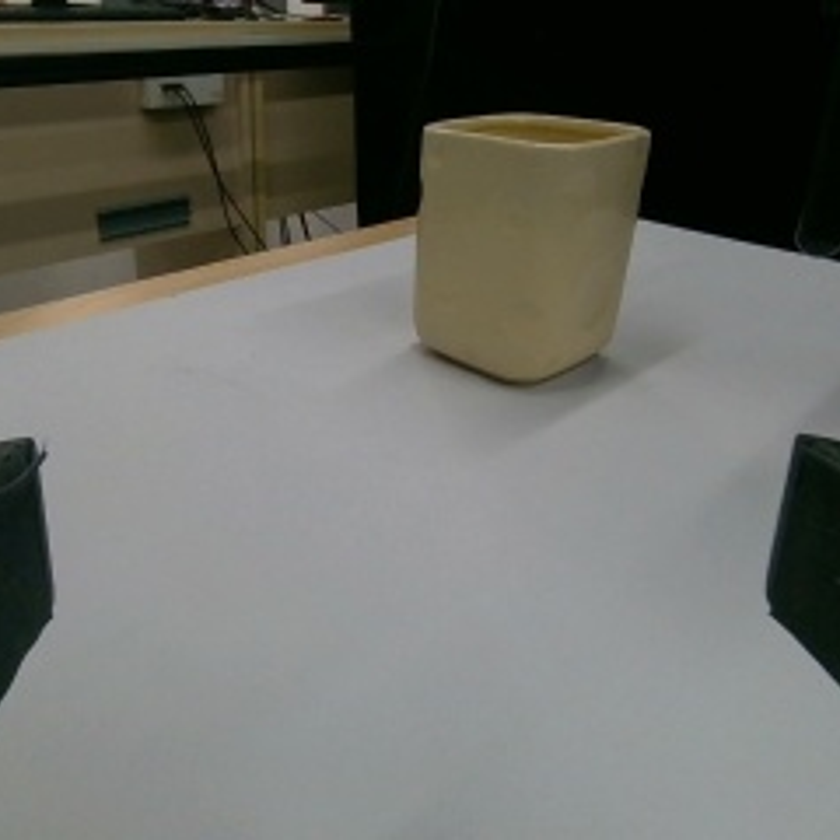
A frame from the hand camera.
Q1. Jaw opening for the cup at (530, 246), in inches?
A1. About 3.8 in across.

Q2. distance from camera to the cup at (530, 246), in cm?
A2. Its depth is about 31.5 cm.

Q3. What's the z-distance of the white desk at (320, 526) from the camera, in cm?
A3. Estimated at 25.8 cm.

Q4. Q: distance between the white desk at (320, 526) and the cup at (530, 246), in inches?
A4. approx 5.9 in

